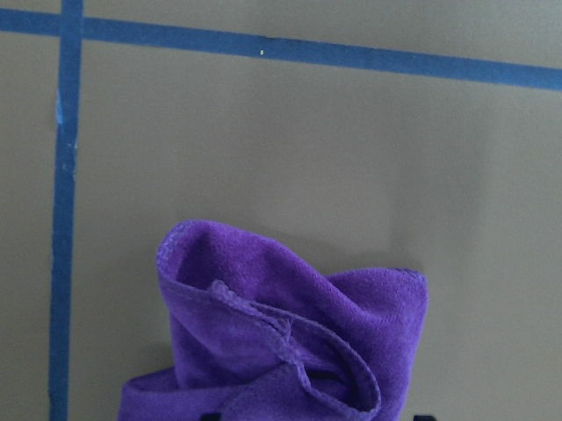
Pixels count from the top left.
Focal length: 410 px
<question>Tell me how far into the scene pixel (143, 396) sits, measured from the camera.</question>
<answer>around 18.6 centimetres</answer>
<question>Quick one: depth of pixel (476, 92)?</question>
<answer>around 19.6 centimetres</answer>
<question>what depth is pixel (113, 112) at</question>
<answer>around 19.1 centimetres</answer>
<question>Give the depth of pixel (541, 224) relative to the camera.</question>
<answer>around 20.5 centimetres</answer>
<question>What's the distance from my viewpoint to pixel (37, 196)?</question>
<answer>around 19.4 centimetres</answer>
